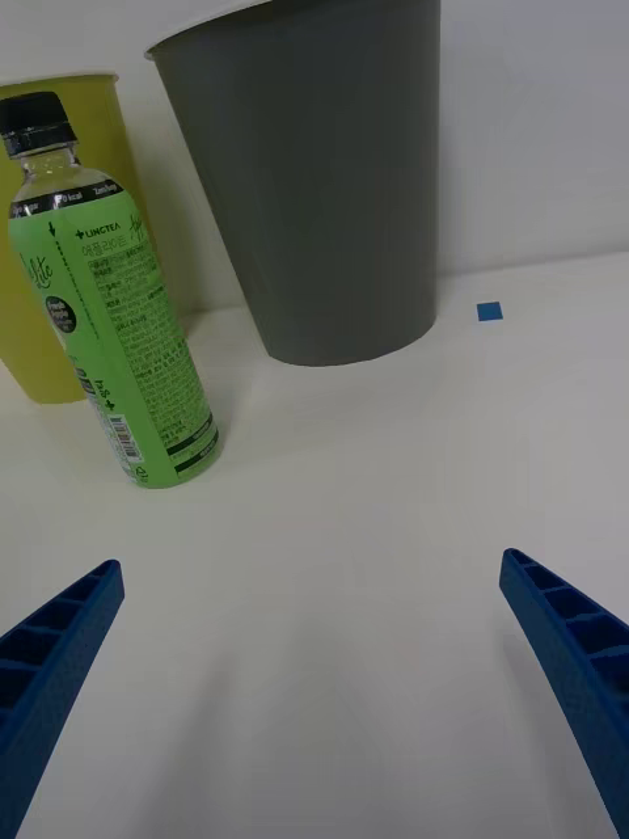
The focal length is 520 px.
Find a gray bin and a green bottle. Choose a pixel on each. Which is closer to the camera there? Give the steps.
Gray bin: pixel (317, 159), depth ≈ 32.0 cm
Green bottle: pixel (88, 252), depth ≈ 23.8 cm
Depths: 23.8 < 32.0
Closer: green bottle
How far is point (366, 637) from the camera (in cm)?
20.1
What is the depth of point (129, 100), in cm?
47.7
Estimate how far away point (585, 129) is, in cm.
43.3
